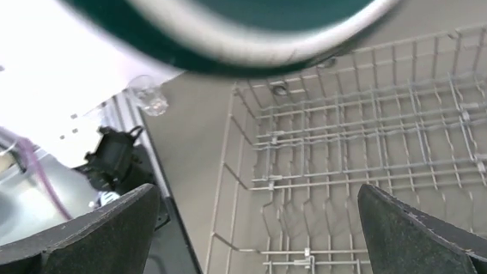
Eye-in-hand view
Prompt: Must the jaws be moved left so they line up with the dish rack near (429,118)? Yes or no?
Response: no

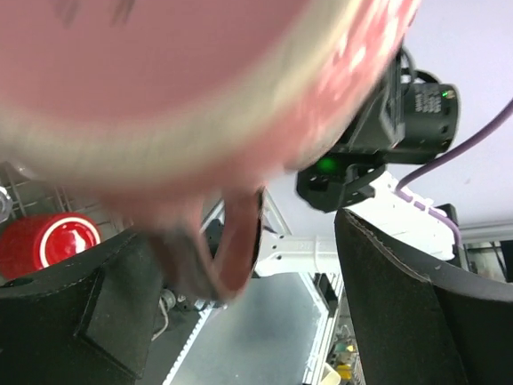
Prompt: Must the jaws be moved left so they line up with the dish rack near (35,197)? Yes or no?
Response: yes

